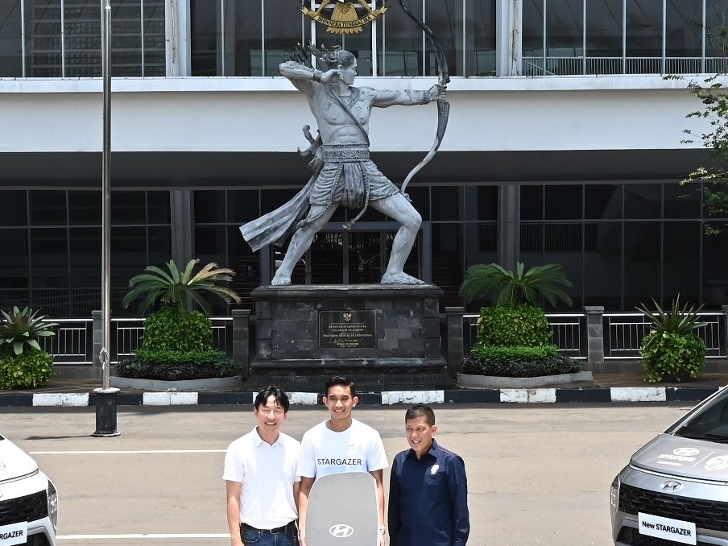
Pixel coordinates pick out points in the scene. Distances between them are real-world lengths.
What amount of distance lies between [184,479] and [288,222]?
9.75m

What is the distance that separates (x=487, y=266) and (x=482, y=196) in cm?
1330

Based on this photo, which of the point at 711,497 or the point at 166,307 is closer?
the point at 711,497

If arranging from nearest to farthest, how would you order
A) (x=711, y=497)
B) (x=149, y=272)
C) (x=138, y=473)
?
(x=711, y=497) < (x=138, y=473) < (x=149, y=272)

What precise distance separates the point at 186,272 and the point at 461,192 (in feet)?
48.4

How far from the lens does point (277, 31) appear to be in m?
31.0

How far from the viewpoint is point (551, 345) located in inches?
950

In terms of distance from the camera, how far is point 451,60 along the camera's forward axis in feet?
102

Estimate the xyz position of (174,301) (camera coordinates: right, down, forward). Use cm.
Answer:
(-357, 54, 2525)

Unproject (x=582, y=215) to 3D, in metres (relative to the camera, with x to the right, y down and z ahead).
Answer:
(6.15, -1.61, 38.14)

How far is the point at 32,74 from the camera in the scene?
30.8 meters

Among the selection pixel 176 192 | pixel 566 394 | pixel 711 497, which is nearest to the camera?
pixel 711 497

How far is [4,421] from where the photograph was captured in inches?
796

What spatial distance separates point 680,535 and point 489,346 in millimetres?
15060

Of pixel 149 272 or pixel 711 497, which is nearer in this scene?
pixel 711 497

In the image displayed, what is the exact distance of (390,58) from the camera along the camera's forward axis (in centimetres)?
3106

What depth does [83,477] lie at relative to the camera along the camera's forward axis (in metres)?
14.9

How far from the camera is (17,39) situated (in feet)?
102

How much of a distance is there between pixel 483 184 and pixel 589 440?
1823 cm

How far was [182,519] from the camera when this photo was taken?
40.7ft

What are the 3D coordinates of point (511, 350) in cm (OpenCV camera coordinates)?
(259, 137, 2365)

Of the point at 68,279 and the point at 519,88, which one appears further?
the point at 68,279

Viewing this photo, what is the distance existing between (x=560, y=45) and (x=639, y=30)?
192 cm
